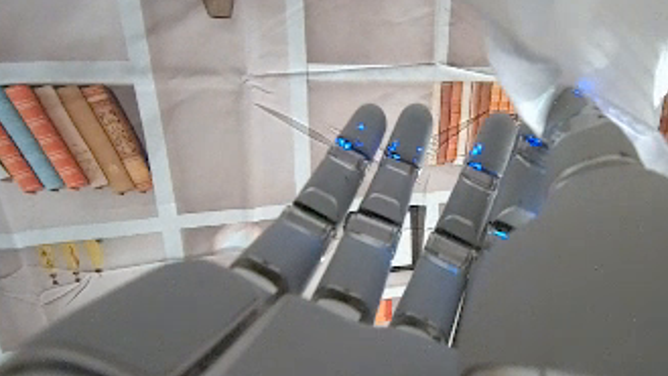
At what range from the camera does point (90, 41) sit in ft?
1.553

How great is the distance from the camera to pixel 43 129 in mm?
495

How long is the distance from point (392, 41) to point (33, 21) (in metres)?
0.332

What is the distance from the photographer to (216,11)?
0.479 meters

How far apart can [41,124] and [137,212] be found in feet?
0.366

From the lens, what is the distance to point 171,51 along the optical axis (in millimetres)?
487

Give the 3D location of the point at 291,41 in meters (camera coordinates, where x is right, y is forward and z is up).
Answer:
(-0.038, 0.500, 0.141)

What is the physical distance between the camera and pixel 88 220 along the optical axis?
1.751ft

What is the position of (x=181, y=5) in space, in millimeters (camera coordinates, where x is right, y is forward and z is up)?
(-137, 474, 159)

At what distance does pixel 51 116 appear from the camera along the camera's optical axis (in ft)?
1.615

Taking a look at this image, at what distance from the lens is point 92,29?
1.541 ft

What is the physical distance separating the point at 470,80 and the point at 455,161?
9.8 cm

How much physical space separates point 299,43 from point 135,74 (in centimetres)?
16.1

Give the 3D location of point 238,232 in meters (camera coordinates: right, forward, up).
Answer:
(-0.107, 0.567, -0.051)

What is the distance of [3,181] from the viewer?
1.661 ft

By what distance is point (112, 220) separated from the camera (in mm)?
538

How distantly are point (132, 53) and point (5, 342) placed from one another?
0.338 m
